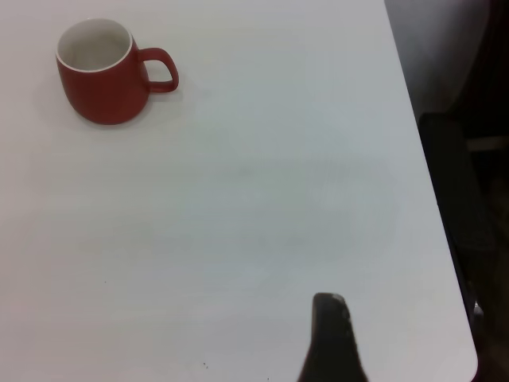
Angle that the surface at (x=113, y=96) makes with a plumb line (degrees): 4°
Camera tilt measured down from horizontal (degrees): 61°
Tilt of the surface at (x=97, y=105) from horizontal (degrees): 87°
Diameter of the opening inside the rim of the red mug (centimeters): 7.9 cm
